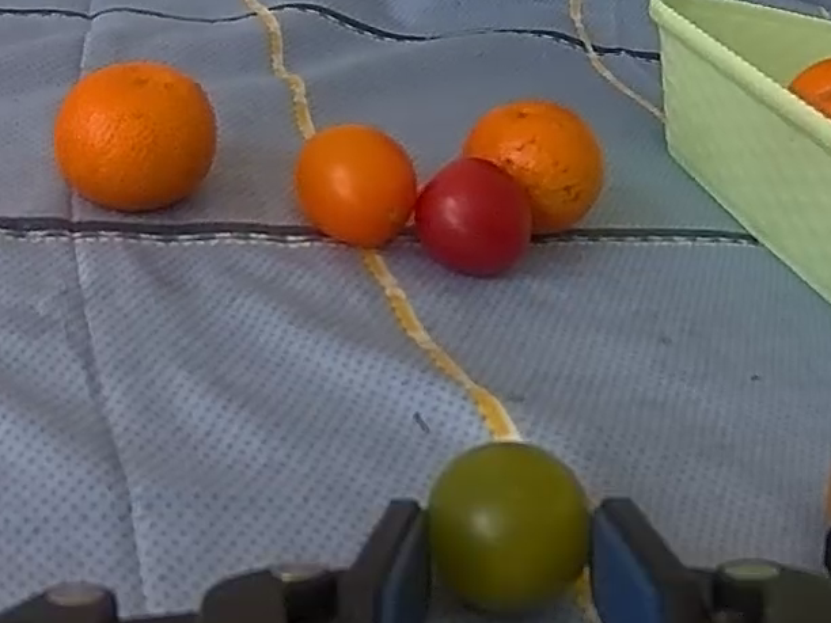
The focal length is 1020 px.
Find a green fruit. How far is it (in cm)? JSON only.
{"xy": [509, 542], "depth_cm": 14.5}
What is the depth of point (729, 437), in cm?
22.4
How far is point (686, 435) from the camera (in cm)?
22.0
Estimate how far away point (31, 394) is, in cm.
17.1
